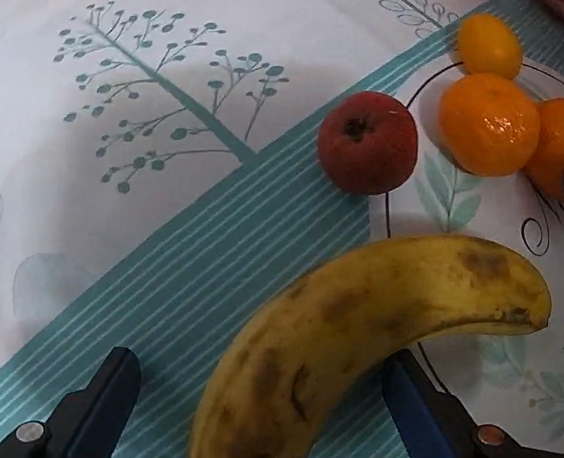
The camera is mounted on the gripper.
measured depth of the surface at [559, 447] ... 114 mm
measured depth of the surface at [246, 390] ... 89 mm
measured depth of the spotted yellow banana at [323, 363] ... 92 mm
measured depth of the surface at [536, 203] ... 145 mm
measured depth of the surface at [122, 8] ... 161 mm
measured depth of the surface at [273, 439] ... 86 mm
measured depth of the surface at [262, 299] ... 125 mm
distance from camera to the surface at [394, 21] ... 169 mm
